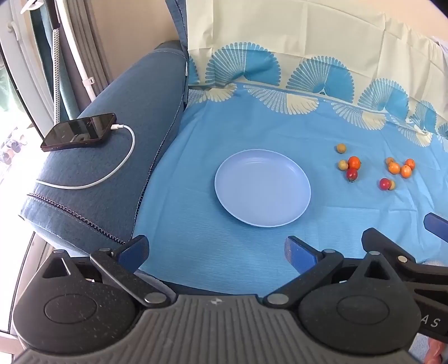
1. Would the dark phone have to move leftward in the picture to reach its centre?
No.
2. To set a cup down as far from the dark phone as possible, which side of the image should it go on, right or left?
Right.
